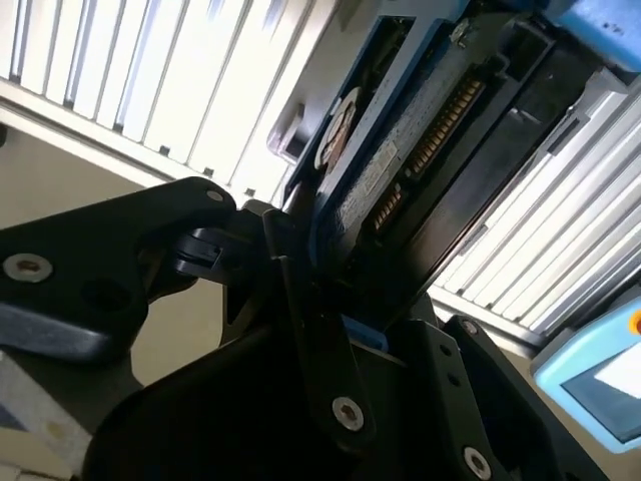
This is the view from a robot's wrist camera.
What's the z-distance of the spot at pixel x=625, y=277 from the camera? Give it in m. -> ~0.398 m
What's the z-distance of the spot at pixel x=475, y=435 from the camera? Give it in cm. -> ~7.5 cm
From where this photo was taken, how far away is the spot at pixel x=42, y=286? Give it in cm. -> ~6.4 cm
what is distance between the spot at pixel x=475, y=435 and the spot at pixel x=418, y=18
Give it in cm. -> ~11.0 cm
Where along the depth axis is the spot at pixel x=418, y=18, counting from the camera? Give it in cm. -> ~11.6 cm
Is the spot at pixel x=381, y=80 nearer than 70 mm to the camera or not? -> No
